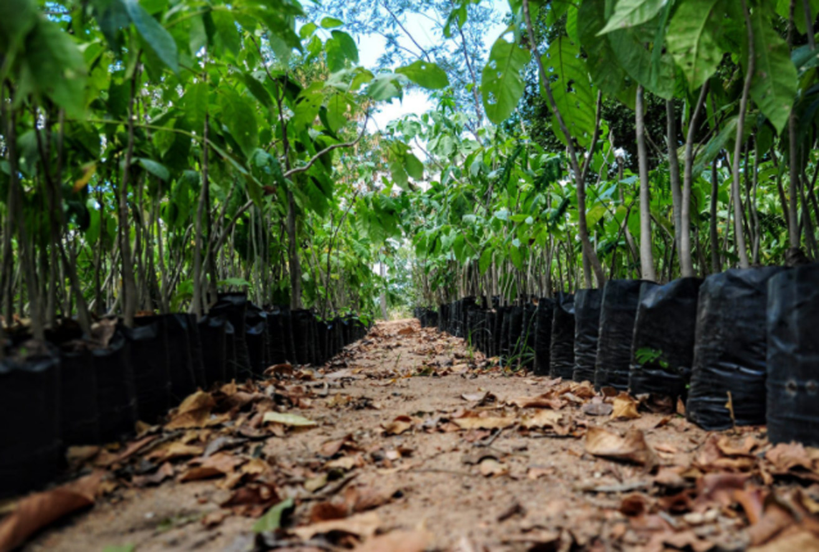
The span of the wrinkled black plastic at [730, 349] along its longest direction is 23.4 cm.
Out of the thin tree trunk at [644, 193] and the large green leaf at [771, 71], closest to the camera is the large green leaf.
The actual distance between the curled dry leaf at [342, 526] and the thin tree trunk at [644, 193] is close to 90.6 cm.
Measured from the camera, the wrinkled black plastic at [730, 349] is 95.8 cm away.
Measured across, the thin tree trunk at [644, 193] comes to 1.6 cm.
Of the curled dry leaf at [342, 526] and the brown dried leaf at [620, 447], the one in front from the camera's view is the curled dry leaf.
